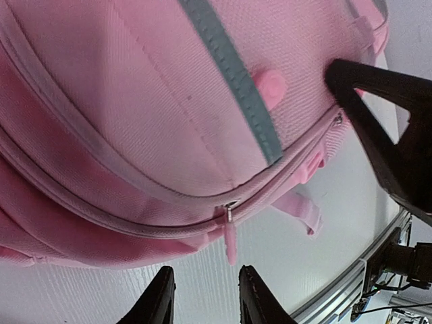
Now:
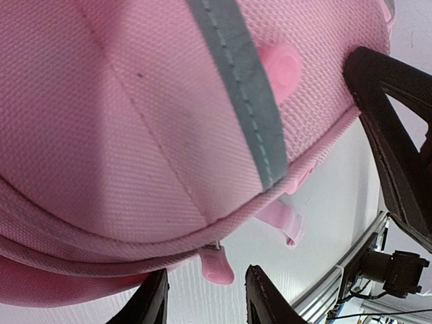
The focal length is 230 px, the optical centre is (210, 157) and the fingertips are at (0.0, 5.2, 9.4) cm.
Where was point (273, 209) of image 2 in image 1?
[293, 201]
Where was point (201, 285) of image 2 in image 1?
[226, 270]
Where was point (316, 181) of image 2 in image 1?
[331, 176]
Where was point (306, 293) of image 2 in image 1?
[330, 285]
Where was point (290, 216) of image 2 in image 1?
[308, 206]
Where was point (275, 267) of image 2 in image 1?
[297, 256]
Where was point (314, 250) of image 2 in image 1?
[335, 241]
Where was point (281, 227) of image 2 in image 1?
[300, 216]
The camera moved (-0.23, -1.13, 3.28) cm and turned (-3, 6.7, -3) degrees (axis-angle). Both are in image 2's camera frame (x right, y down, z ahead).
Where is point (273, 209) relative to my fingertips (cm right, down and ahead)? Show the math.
Match in image 1: (293, 201)
Lens distortion: small
Without the rotation = (293, 201) rotated by (3, -6.7, 3) degrees = (261, 191)
Parallax in y = 191 - 209 = -18 px
Pixels from centre = 191 - 157 = 34 px
Depth = (focal length × move down - pixels from centre × move ahead) / parallax = (230 × (-1.13) - 34 × 3.28) / (-18) = (-259.9 - 111.52) / (-18) = -371.42 / (-18) = 20.6 cm
Right of the camera ≈ 6.0 cm
Down from the camera ≈ 4.9 cm
From the fingertips = (right, down, depth) - fingertips = (6.0, 4.9, 20.6) - (0.0, 5.2, 9.4) = (6.0, -0.3, 11.2) cm
Is that point where the fingertips would close? no
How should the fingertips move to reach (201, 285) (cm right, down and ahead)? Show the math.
Match in image 1: (226, 270)
Lens distortion: too large to triangulate
Estimated depth ≈ 16.4 cm
Right of the camera ≈ -0.7 cm
Down from the camera ≈ 10.2 cm
From the fingertips = (right, down, depth) - fingertips = (-0.7, 10.2, 16.4) - (0.0, 5.2, 9.4) = (-0.7, 5.0, 7.0) cm
Is that point where the fingertips would close? no
